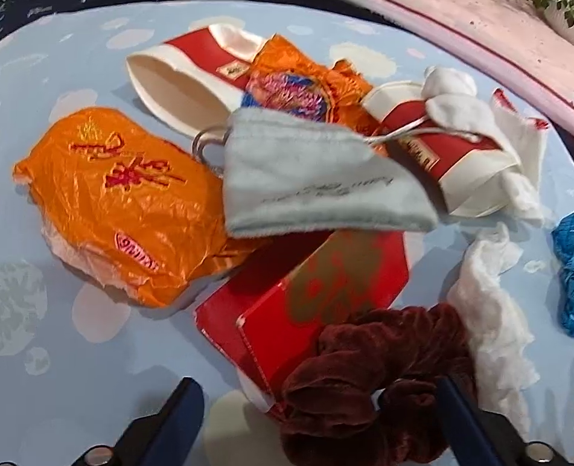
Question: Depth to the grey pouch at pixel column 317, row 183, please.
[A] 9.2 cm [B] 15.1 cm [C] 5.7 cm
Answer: [B] 15.1 cm

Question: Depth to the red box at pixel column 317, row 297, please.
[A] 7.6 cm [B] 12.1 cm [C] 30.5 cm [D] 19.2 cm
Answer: [B] 12.1 cm

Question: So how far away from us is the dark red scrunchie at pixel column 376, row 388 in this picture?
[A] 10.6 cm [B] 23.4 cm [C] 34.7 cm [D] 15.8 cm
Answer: [A] 10.6 cm

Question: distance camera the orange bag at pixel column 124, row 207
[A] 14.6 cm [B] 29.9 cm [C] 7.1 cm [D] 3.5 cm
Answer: [A] 14.6 cm

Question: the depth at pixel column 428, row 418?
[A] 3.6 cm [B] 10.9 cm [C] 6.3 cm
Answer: [B] 10.9 cm

